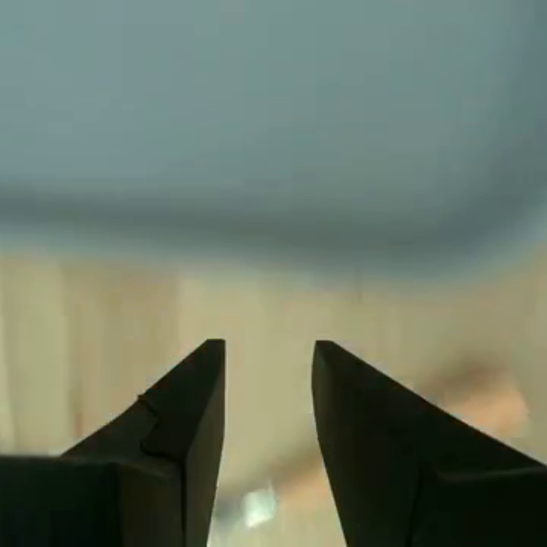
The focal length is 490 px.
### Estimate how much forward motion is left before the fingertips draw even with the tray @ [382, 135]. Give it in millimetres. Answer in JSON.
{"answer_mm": 97}

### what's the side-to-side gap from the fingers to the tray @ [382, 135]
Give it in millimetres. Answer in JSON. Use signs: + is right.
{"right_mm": 50}

